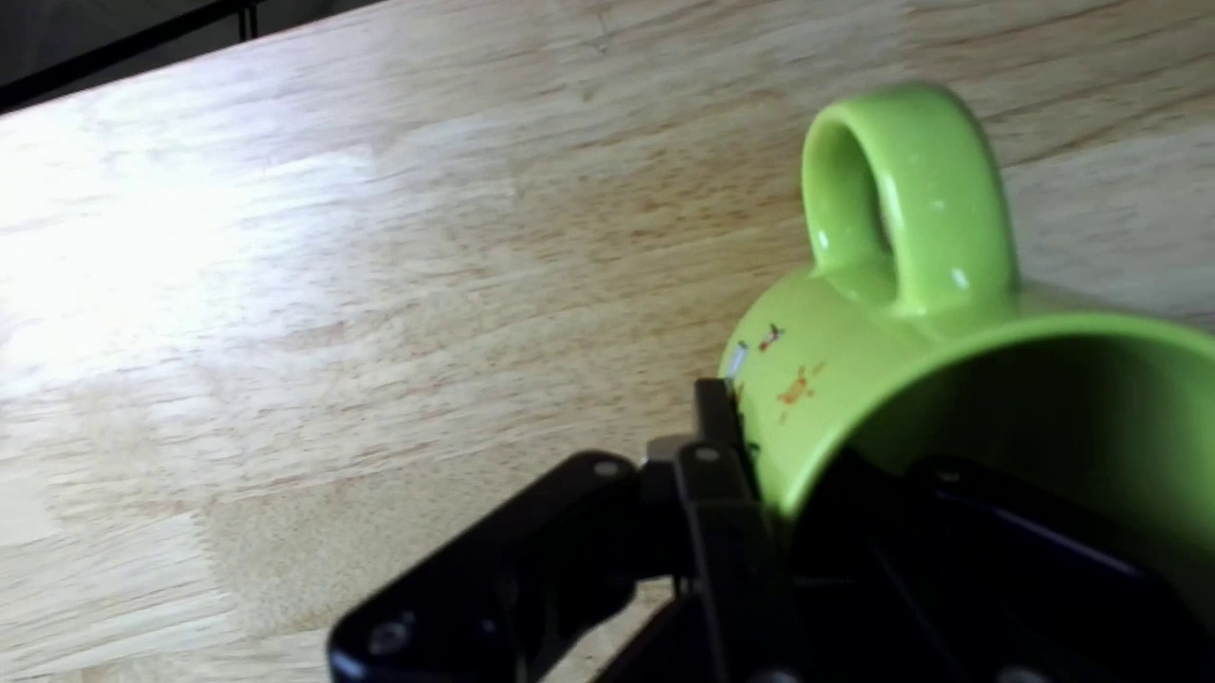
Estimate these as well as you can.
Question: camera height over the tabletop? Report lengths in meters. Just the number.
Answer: 0.208

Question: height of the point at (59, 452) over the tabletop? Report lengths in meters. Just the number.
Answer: 0.000

